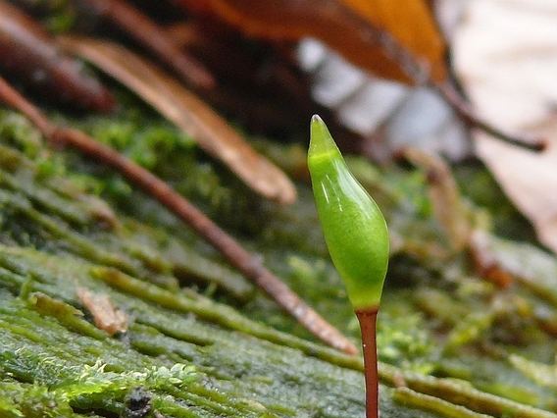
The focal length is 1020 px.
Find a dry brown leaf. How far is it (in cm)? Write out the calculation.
Location: (187, 114)
Edge pixels: (64, 37), (295, 198)
Size in pixels = √((295 − 64)² + (198 − 37)²) = 282 px
Actual size ≈ 1.2 cm
Distance from the camera = focal length × actual size ÷ size in pixels = 1020 × 1.2 ÷ 282 = 4.3 cm
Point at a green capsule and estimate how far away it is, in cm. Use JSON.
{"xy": [347, 220], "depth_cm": 2.8}
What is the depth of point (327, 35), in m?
0.046
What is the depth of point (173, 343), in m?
0.033
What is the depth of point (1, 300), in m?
0.032
